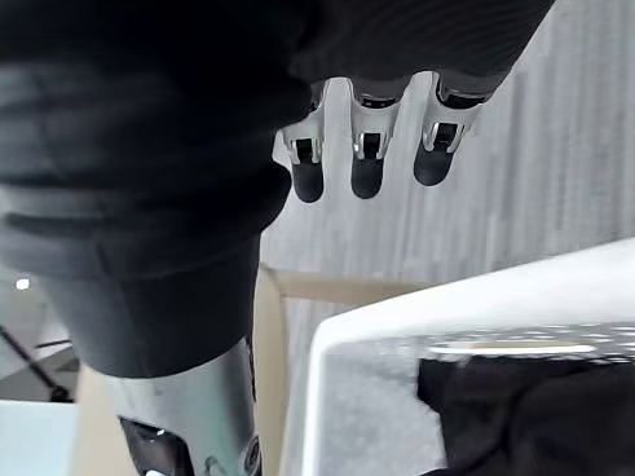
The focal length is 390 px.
Given the surface at (197, 269) and the surface at (583, 415), return the one closer to the camera.
a) the surface at (583, 415)
b) the surface at (197, 269)
Answer: b
Given the surface at (367, 73) and the surface at (520, 395), return the one closer to the camera.
a) the surface at (520, 395)
b) the surface at (367, 73)
Answer: b
Given the surface at (382, 311) and the surface at (428, 47), return the one closer to the camera.
a) the surface at (428, 47)
b) the surface at (382, 311)
Answer: a
Depth to the surface at (577, 397), please.
a) 336 mm
b) 212 mm
Answer: b
How far off is the surface at (382, 311) from the surface at (367, 73)?
a) 359 mm
b) 80 mm
c) 169 mm
d) 37 mm
Answer: c
